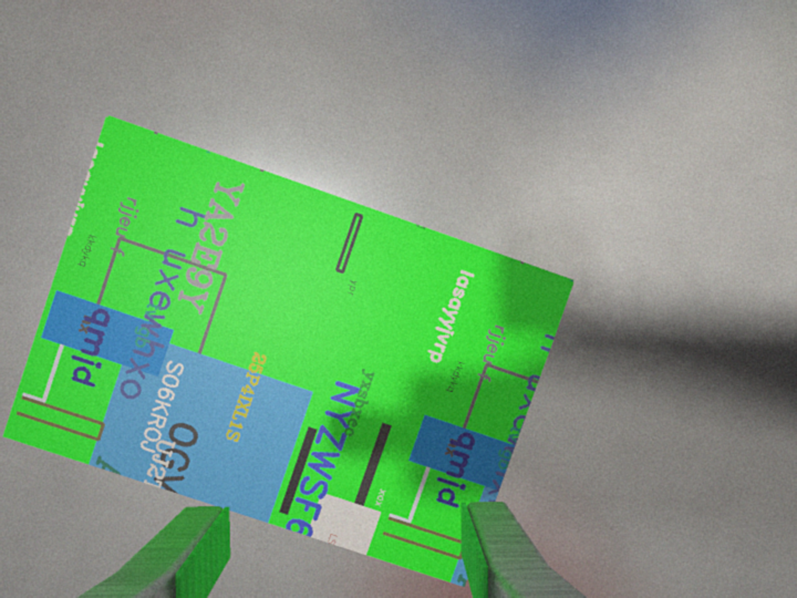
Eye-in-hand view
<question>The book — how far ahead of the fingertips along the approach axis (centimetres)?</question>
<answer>7.1 cm</answer>
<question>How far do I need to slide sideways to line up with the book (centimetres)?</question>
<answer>3.2 cm to the left</answer>
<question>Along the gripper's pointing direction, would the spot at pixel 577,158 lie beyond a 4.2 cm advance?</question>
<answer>yes</answer>
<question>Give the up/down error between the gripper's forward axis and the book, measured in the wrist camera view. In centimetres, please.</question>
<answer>2.8 cm up</answer>
